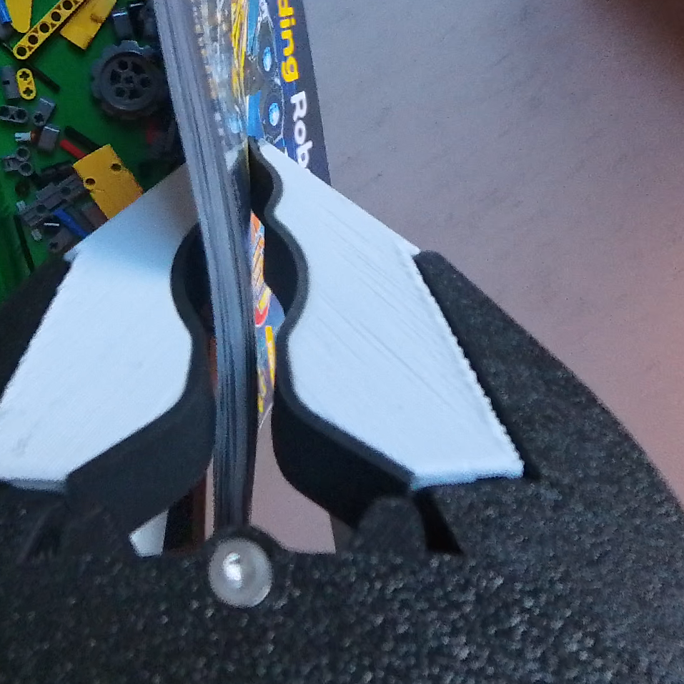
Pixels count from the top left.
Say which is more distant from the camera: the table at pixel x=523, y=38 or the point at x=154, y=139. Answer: The point at x=154, y=139
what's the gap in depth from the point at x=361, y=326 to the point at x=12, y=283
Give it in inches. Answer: ~6.6 inches
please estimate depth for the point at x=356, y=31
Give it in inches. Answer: ~7.0 inches
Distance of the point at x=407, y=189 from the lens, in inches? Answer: ~8.3 inches
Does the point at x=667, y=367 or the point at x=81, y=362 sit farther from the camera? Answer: The point at x=667, y=367
